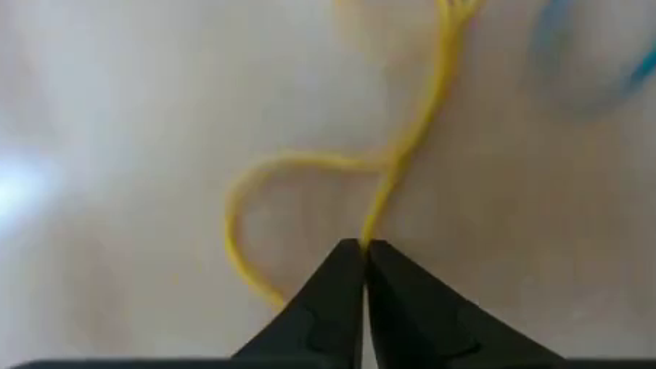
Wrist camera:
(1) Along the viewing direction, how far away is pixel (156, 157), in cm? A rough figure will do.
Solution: 12
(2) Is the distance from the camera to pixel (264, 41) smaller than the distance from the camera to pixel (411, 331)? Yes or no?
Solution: no
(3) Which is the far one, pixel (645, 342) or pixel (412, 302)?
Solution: pixel (645, 342)
